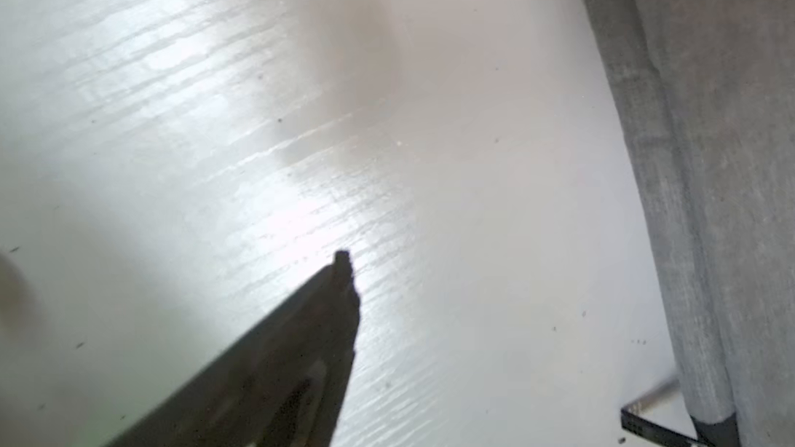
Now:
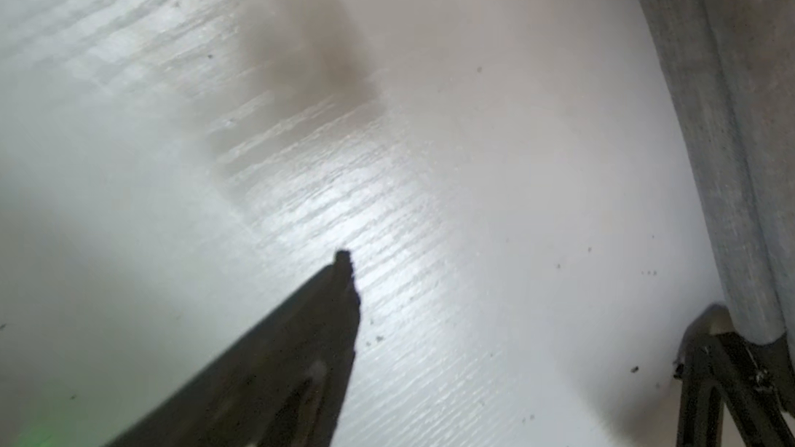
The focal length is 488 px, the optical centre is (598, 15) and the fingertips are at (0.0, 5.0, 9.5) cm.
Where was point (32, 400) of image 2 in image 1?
[89, 416]
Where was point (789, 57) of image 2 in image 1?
[739, 140]
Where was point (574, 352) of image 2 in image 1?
[562, 416]
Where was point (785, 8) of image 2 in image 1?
[735, 97]
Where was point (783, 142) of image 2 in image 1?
[732, 219]
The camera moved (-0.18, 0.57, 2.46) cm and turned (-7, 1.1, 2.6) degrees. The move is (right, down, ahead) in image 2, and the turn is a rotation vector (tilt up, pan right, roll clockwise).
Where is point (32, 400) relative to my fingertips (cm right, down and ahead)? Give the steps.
Same point in image 1: (89, 416)
Lens distortion: small
With the camera's turn undone = (89, 416) rotated by (7, -1.1, -2.6) degrees = (132, 352)
Shift in x = 132 − 32 = 100 px
Pixels from centre = 132 − 598 = -466 px
Depth = (focal length × move right − pixels from centre × move ahead) / shift = (488 × (-0.18) − (-466) × 2.46) / 100 = (-87.84 − (-1146.36)) / 100 = 1058.52 / 100 = 10.6 cm
Right of the camera ≈ -12.3 cm
Down from the camera ≈ 7.9 cm
Offset = (right, down, depth) − fingertips = (-12.3, 7.9, 10.6) − (0.0, 5.0, 9.5) = (-12.3, 2.9, 1.1) cm
Between the fingers? no
